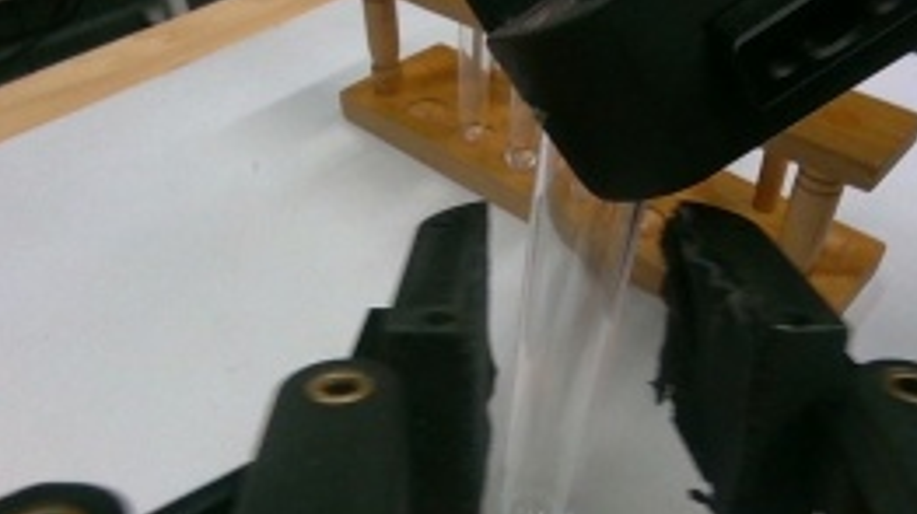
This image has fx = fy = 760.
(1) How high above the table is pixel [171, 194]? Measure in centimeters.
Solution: 0
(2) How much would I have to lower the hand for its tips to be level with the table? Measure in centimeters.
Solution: 12
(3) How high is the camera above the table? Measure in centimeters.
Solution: 20
